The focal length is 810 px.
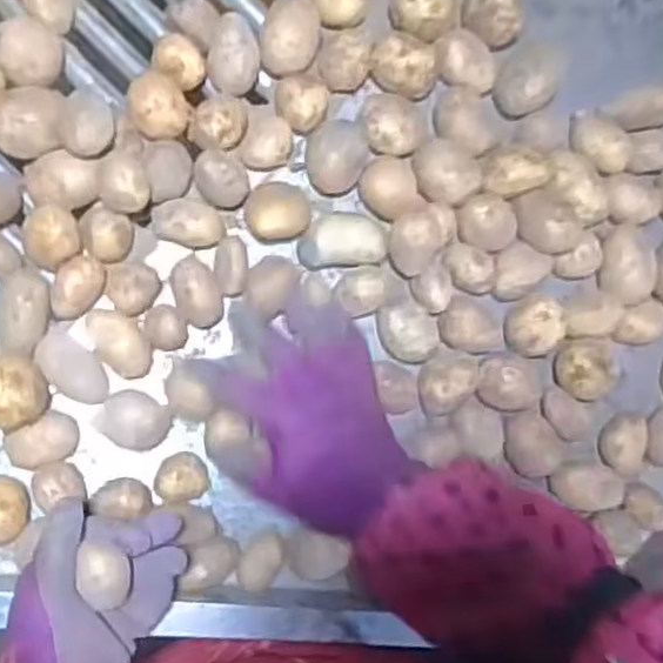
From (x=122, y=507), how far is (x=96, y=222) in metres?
0.200

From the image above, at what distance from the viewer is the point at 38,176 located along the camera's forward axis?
0.556 metres

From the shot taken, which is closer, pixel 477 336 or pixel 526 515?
pixel 526 515

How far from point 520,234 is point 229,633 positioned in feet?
1.202

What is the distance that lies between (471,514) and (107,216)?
320mm

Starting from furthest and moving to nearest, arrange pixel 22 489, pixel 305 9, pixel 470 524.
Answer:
1. pixel 305 9
2. pixel 22 489
3. pixel 470 524

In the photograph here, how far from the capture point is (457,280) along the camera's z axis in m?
0.634

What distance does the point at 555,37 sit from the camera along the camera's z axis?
69.7 centimetres

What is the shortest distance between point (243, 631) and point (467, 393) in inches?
9.37

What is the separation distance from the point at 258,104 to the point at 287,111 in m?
0.040

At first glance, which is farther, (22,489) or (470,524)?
(22,489)

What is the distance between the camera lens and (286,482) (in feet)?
1.678

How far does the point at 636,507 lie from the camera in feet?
2.115

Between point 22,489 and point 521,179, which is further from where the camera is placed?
point 521,179

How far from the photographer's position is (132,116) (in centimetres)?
57.7

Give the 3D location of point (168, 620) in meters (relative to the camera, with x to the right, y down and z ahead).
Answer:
(-0.113, 0.200, 0.529)

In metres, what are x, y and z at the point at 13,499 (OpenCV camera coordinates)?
(-0.220, 0.117, 0.526)

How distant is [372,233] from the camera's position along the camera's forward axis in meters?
0.608

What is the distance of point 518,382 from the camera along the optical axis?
62.6 centimetres

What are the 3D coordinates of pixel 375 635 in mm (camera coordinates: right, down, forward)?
(30, 220, 567)

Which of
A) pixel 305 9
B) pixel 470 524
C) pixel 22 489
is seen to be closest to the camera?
pixel 470 524

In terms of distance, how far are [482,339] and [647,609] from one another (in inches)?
10.77

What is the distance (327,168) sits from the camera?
0.596 meters
